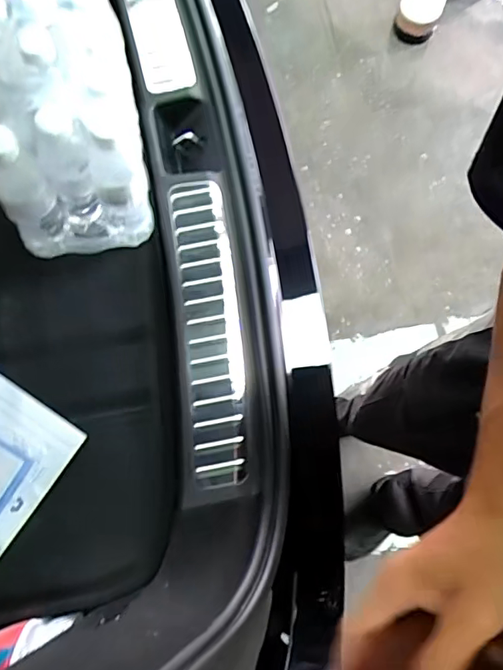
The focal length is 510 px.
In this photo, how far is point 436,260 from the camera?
1.57 metres

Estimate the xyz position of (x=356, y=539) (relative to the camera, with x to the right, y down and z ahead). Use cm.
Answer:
(25.2, 49.0, 121.0)

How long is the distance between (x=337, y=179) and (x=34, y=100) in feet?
4.20

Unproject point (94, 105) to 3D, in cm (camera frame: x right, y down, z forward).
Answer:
(-15.7, -22.8, 52.0)

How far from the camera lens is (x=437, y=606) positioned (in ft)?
0.98

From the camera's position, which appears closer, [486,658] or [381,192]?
[486,658]

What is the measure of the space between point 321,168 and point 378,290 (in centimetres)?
44.3

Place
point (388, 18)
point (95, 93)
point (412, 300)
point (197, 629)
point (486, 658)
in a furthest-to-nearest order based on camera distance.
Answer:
1. point (388, 18)
2. point (412, 300)
3. point (95, 93)
4. point (197, 629)
5. point (486, 658)

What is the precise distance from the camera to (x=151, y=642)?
1.221 ft

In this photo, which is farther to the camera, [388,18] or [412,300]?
[388,18]

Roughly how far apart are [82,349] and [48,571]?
255 mm

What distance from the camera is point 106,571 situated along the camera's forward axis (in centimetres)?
55.4

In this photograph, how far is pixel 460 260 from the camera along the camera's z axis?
1567 millimetres

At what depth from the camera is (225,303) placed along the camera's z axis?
63.3 centimetres

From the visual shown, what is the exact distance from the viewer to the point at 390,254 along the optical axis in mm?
1572

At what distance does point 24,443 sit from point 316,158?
1.38 meters

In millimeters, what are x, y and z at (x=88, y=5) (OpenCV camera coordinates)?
(-171, -342, 550)

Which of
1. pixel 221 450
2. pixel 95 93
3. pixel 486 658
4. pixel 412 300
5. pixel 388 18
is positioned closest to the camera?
pixel 486 658

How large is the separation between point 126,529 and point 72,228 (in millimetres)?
383

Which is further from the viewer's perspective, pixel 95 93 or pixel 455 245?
pixel 455 245

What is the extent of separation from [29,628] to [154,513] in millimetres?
172

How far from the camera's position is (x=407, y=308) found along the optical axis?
155.0cm

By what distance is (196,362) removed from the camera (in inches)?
23.95
